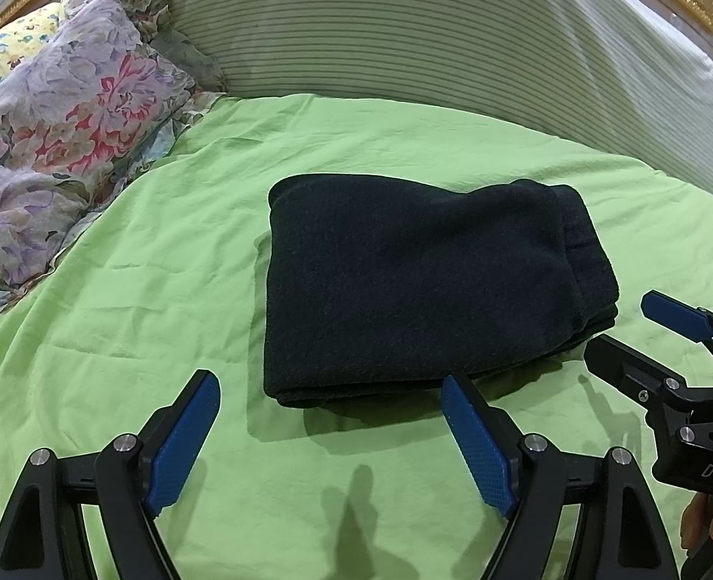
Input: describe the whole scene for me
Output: a folded piece of black fabric lies on a light green bedsheet, with floral pillows at the upper left and a striped padded surface behind. black gripper jaws with blue pads reach in from the bottom and the right, and a bit of a hand shows at the right edge.
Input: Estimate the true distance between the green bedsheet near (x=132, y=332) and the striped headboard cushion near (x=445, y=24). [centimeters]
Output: approximately 46.3 cm
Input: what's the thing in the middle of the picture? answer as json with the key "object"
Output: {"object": "folded black cloth"}
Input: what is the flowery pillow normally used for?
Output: resting your head on
